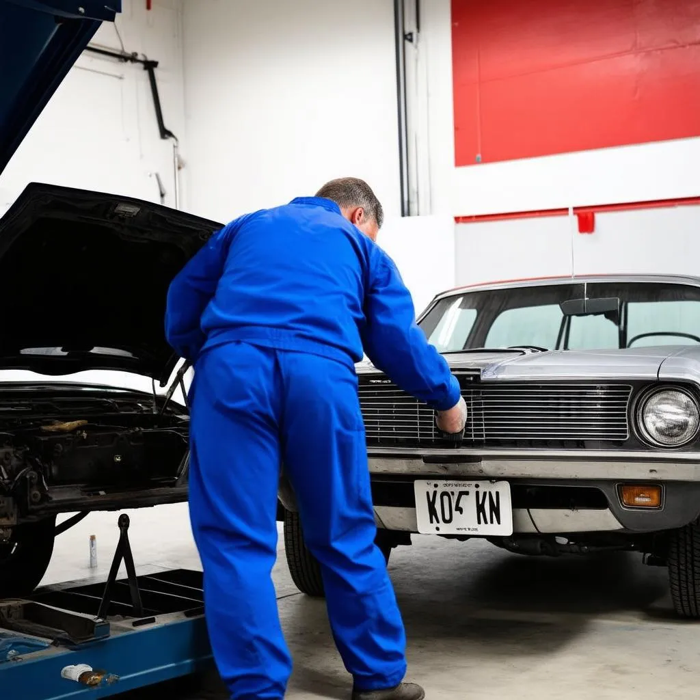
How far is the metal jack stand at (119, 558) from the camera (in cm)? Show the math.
Endpoints: (127, 515), (133, 613)
Real size ≈ 31.3 cm
Apparent size = sqrt((133 - 127)^2 + (613 - 515)^2) = 98 px
Focal length ≈ 950 px
Depth = focal length * real size / apparent size = 950 * 31.3 / 98 = 303.4 cm
